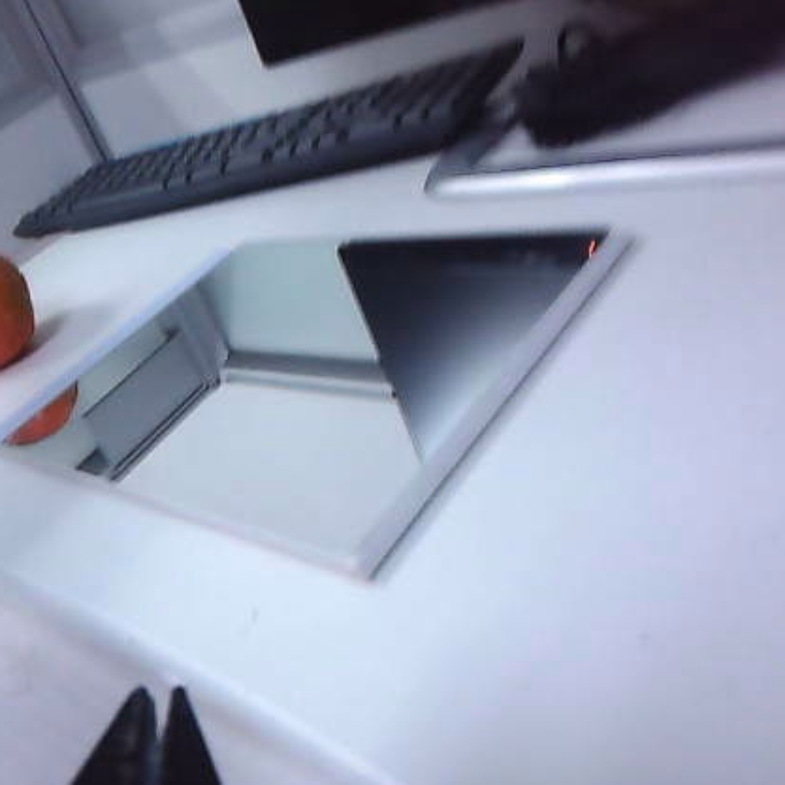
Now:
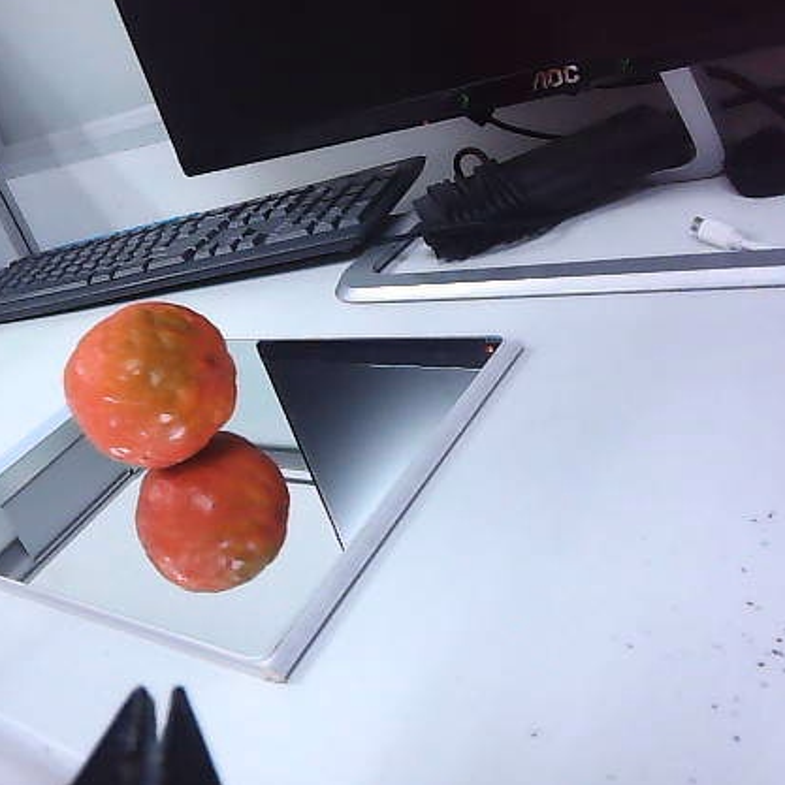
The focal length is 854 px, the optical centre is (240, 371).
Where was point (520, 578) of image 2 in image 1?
[627, 482]
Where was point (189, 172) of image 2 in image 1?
[268, 63]
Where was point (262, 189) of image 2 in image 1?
[345, 82]
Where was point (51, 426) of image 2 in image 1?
[130, 330]
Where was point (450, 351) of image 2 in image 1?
[547, 249]
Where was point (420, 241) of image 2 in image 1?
[519, 130]
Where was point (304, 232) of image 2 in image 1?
[390, 125]
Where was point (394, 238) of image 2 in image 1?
[489, 127]
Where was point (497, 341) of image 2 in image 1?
[601, 237]
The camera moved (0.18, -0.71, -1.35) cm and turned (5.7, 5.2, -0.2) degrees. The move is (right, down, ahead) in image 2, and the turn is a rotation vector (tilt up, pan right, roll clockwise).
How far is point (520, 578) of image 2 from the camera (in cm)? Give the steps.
Match in image 1: (627, 482)
Lens distortion: small
Corrected for the turn = (627, 482) rotated by (-5.7, -5.2, 0.2) degrees = (542, 565)
Disparity in x = 542 − 520 = 22 px
Pixels from centre = 542 − 240 = 302 px
Depth = (focal length × move right − pixels from centre × move ahead) / disparity = (854 × 0.18 − 302 × (-1.35)) / 22 = (153.72 − (-407.7)) / 22 = 561.42 / 22 = 25.5 cm
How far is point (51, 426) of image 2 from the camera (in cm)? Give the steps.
Match in image 1: (130, 330)
Lens distortion: small
Corrected for the turn = (130, 330) rotated by (-5.7, -5.2, 0.2) degrees = (50, 415)
Disparity in y = 415 − 426 = -11 px
Pixels from centre = 415 − 371 = 44 px
Depth = (focal length × move down − pixels from centre × move ahead) / disparity = (854 × (-0.71) − 44 × (-1.35)) / (-11) = (-606.34 − (-59.4)) / (-11) = -546.94 / (-11) = 49.7 cm
